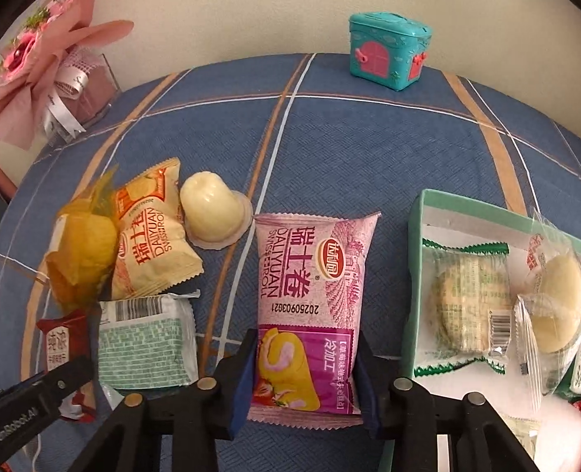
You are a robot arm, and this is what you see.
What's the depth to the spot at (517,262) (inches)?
Approx. 4.5 inches.
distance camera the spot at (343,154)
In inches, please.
Approx. 7.1 inches.
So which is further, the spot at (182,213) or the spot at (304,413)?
The spot at (182,213).
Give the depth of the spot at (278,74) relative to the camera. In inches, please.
Approx. 10.4 inches.
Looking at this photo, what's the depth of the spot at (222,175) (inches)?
Approx. 7.2 inches.
